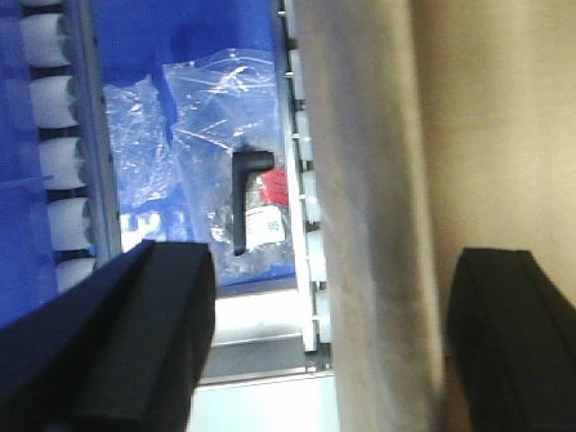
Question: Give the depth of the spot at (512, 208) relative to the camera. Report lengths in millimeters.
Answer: 311 millimeters

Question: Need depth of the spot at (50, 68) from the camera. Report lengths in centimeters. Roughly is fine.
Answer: 36 centimeters

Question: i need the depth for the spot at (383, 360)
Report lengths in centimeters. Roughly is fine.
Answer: 10 centimeters

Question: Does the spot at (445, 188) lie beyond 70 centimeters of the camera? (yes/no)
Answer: no

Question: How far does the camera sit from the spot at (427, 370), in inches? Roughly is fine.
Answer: 4 inches

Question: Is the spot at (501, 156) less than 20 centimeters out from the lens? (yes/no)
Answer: no

